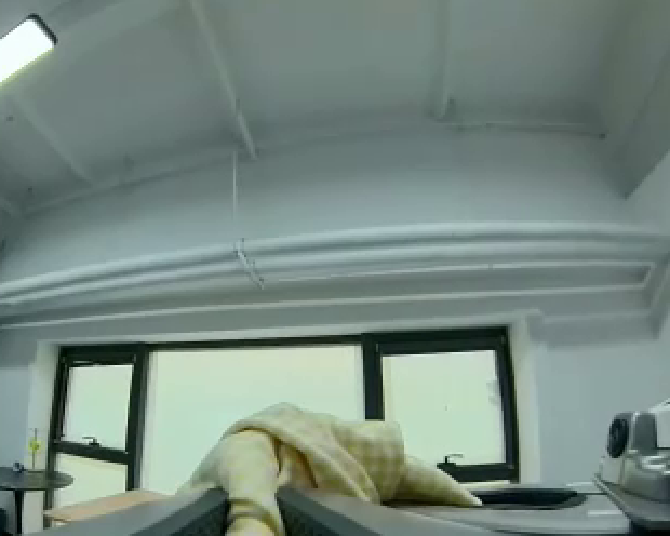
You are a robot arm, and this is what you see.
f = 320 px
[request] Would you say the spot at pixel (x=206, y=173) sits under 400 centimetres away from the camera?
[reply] yes
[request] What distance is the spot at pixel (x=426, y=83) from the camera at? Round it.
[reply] The distance between the lens and the spot at pixel (x=426, y=83) is 252 centimetres.
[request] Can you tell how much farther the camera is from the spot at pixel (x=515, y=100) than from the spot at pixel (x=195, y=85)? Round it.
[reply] The camera's distance to the spot at pixel (x=515, y=100) is greater than its distance to the spot at pixel (x=195, y=85) by 42 centimetres.
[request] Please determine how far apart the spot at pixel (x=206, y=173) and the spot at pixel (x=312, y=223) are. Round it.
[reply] The Euclidean distance from the spot at pixel (x=206, y=173) to the spot at pixel (x=312, y=223) measures 106 centimetres.
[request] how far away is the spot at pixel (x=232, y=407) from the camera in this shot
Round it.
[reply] Judging by eye, the spot at pixel (x=232, y=407) is 217 centimetres from the camera.
